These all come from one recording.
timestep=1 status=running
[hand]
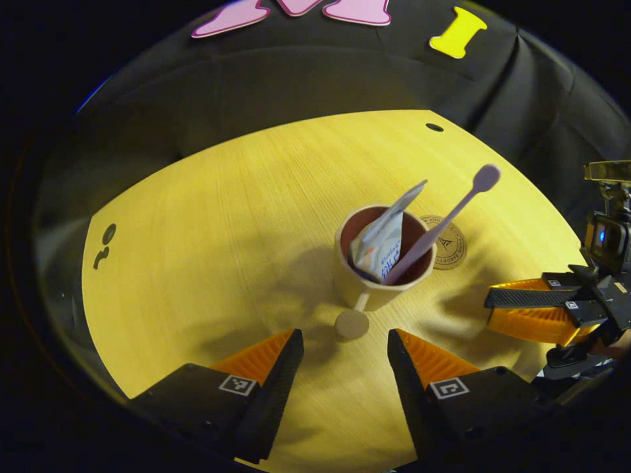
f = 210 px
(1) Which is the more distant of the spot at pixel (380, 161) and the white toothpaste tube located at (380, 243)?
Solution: the spot at pixel (380, 161)
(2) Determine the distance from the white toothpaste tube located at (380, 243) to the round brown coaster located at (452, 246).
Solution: 19 centimeters
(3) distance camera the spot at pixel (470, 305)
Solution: 20 centimeters
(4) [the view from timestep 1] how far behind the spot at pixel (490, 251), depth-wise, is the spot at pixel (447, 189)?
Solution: 7 centimeters
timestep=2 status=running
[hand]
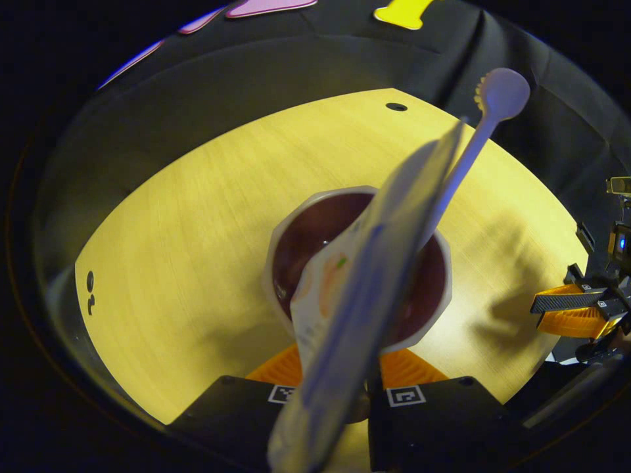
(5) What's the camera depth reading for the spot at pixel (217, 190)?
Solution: 30 centimeters
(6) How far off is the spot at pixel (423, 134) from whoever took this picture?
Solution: 33 centimeters
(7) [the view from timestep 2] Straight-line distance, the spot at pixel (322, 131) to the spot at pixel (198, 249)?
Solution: 31 centimeters
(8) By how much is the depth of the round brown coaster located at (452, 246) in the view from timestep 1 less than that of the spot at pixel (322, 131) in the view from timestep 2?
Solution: 10 centimeters
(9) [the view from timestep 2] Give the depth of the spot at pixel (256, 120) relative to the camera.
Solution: 39 centimeters
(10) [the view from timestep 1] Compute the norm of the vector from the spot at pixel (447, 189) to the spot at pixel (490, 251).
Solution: 15 centimeters
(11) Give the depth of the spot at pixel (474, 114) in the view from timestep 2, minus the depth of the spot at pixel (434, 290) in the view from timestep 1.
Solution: 23 centimeters
